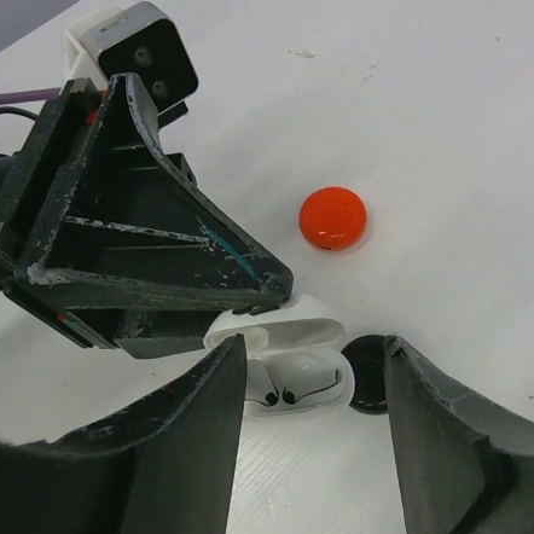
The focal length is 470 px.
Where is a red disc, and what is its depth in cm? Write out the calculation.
Pixel: (334, 214)
Endpoints: (303, 203), (363, 233)
Apparent span = √((363 - 303)² + (233 - 203)²) = 67 px
Actual span ≈ 4.8 cm
Distance from the camera = focal length · actual span / apparent span = 470 · 4.8 / 67 = 33.7 cm
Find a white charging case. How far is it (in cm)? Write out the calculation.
Pixel: (295, 357)
Endpoints: (269, 312), (289, 412)
Apparent span = √((289 - 269)² + (412 - 312)²) = 102 px
Actual span ≈ 3.4 cm
Distance from the camera = focal length · actual span / apparent span = 470 · 3.4 / 102 = 15.7 cm
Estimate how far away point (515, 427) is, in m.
0.079
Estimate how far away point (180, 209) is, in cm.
16.9
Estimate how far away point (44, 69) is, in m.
0.468
